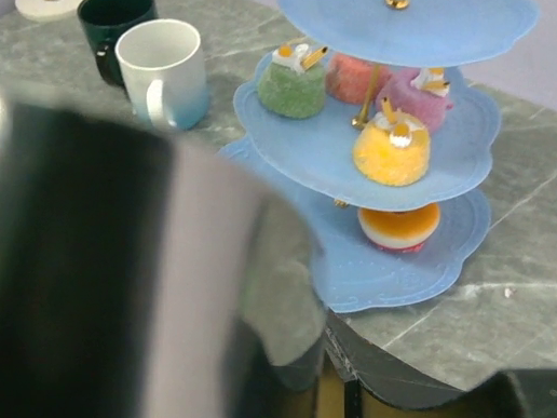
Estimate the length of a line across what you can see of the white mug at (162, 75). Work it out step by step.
Physical size ≈ 8.4 cm
Edge pixels: (124, 82), (205, 68)
Size in pixels = √((205 − 124)² + (82 − 68)²) = 82 px
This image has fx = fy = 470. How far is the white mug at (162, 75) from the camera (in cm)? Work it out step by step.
Depth = focal length × physical size / size in pixels = 470 × 8.4 / 82 = 48.1 cm
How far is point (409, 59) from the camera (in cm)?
25.7
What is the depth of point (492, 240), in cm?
43.0
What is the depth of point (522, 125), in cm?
51.2
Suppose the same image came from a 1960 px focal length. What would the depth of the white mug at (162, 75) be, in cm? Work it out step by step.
Depth = focal length × physical size / size in pixels = 1960 × 8.4 / 82 = 200.8 cm
